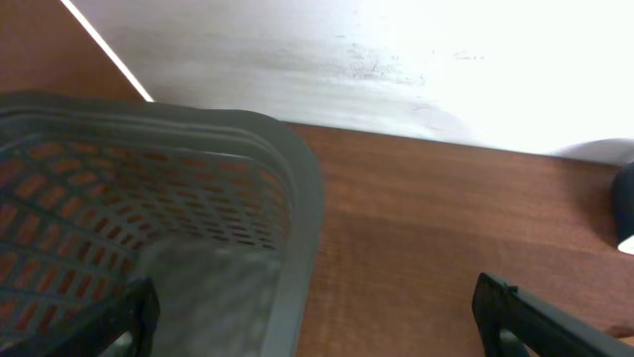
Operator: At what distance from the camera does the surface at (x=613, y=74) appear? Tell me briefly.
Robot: About 36.4 centimeters from the camera.
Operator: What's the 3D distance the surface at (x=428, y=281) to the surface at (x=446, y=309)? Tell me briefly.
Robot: Just about 4.1 centimeters.
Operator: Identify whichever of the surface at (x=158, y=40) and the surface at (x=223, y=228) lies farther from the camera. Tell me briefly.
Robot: The surface at (x=158, y=40) is more distant.
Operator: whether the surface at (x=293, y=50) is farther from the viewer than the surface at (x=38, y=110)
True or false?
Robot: True
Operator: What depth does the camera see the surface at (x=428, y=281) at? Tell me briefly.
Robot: The depth is 43.5 centimeters.
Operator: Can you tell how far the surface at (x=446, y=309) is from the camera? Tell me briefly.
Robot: That's 41.6 centimeters.
